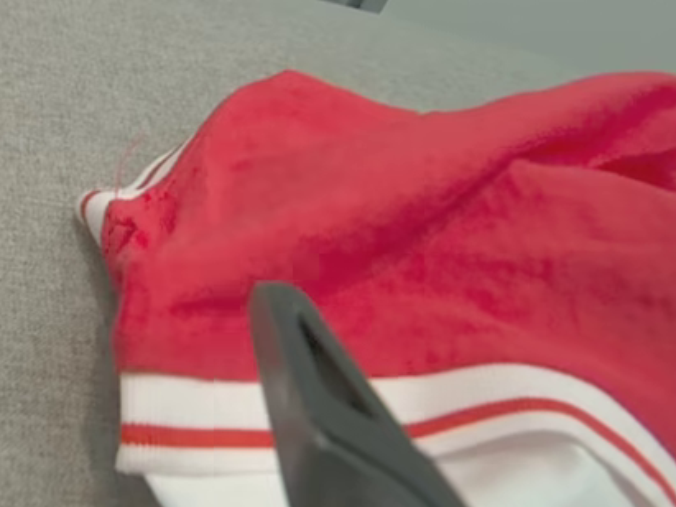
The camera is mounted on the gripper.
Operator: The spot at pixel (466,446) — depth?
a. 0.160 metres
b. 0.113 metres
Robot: a. 0.160 metres
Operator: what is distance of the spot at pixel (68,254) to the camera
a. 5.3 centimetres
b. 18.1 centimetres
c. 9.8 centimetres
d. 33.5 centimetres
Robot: b. 18.1 centimetres
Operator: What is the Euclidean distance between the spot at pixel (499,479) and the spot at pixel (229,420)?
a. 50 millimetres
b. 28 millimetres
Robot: a. 50 millimetres
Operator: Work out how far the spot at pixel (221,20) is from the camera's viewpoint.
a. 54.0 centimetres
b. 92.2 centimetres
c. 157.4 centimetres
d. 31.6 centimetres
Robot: d. 31.6 centimetres
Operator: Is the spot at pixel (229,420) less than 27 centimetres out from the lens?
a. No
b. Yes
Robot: b. Yes
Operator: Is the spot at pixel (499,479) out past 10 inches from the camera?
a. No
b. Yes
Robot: a. No
